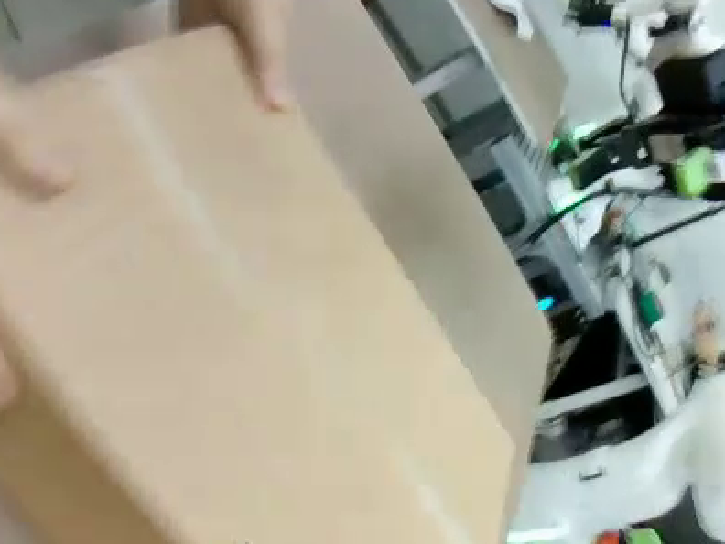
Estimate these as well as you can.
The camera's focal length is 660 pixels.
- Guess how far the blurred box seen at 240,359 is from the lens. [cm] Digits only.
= 28.2
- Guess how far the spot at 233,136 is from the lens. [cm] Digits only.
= 33.5
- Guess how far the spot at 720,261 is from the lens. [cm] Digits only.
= 289.4
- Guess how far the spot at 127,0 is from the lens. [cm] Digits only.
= 172.6
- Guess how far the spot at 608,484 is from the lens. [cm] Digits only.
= 80.0
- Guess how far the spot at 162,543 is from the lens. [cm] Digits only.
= 23.0
